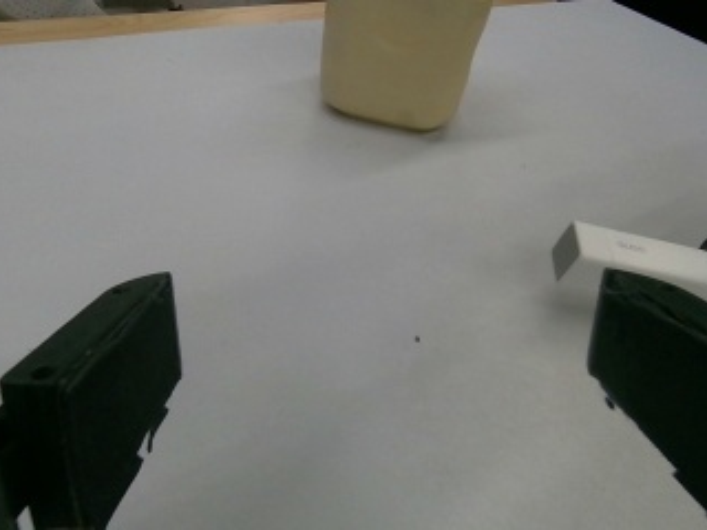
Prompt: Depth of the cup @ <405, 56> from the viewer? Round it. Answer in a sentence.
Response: Along the camera's viewing axis, the cup @ <405, 56> is 10 in out.

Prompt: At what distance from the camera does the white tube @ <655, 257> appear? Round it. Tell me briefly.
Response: The white tube @ <655, 257> is at a depth of 7 in.

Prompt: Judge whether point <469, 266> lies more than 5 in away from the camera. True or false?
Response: True.

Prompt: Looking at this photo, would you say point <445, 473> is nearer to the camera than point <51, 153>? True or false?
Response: True.

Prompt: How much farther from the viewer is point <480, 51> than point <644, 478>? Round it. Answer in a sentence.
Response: Along the viewing axis, point <480, 51> lies beyond point <644, 478> by 9 in.

